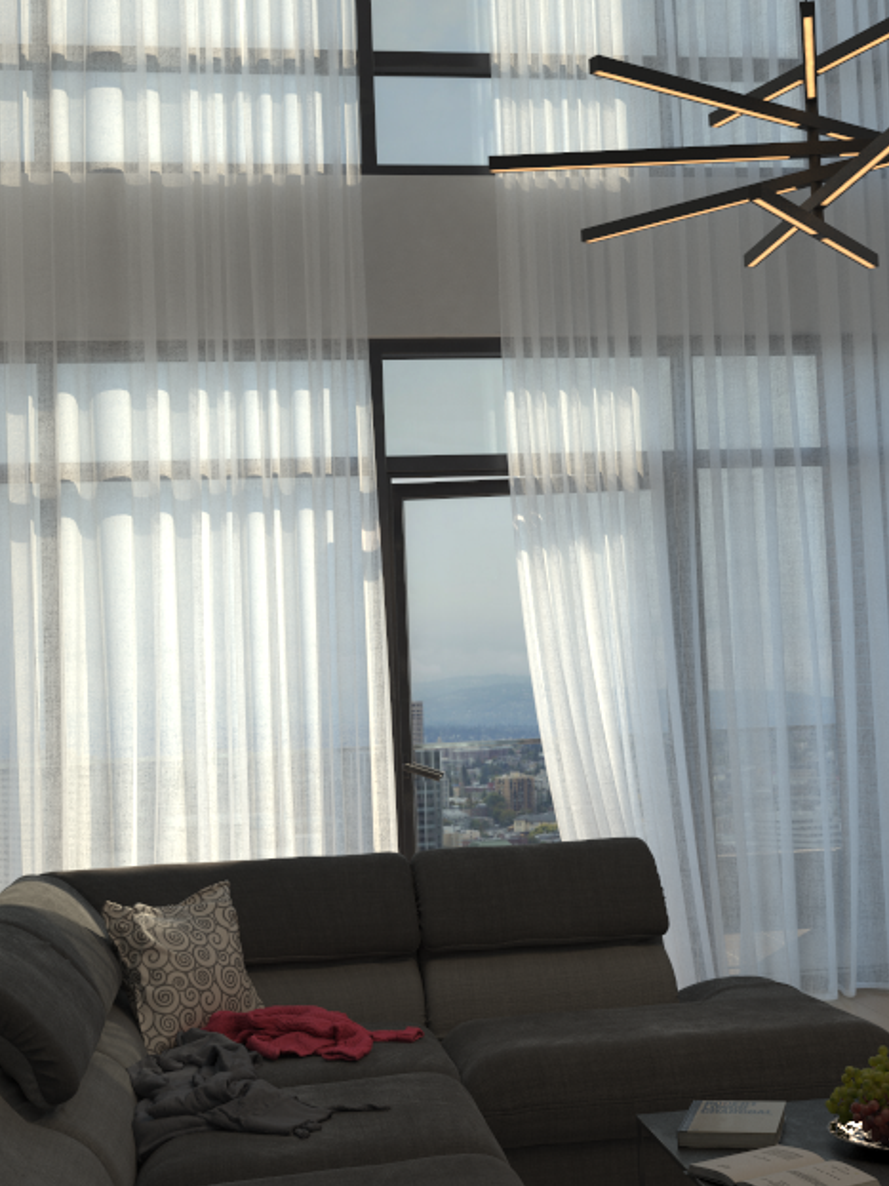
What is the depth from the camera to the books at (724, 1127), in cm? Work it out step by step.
Opposite edges: (681, 1123), (782, 1124)
True span parallel to the image plane ≈ 18.8 cm
Apparent span = √((782 - 681)² + (1124 - 1123)²) = 101 px
Focal length ≈ 1690 px
Depth = focal length · true span / apparent span = 1690 · 18.8 / 101 = 314.6 cm
